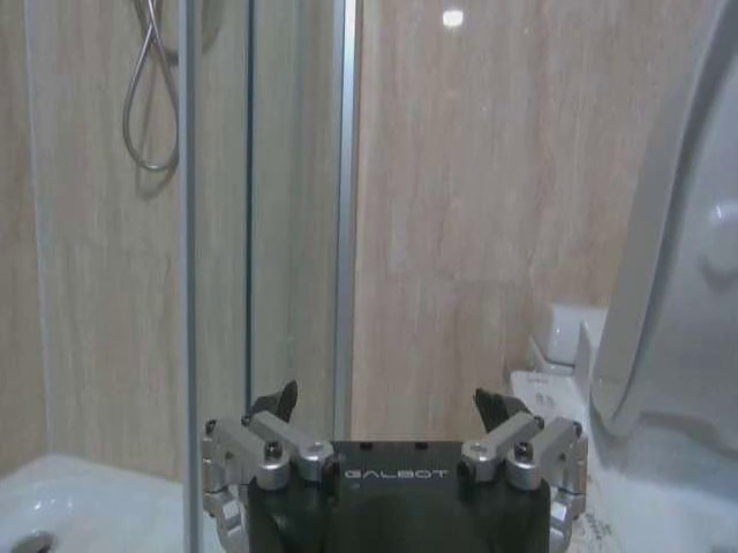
**Along the viewing direction, how far away is the surface at (x=442, y=27)? In centimeters, please.**
72

**Along the viewing direction, how far away is the surface at (x=729, y=384)? In centimeters, please.**
36

**Along the viewing direction, how far away is the surface at (x=639, y=129)? In centimeters, please.**
67

**Along the viewing direction, how far away is the surface at (x=588, y=181)? In centimeters, please.**
69

**Along the viewing direction, how far away is the surface at (x=449, y=69)? In centimeters, please.**
72

**Along the viewing direction, how far away is the surface at (x=506, y=243)? In centimeters, please.**
72

**How far is the surface at (x=140, y=303) from me, looking through this camera? In centimeters, please.**
88

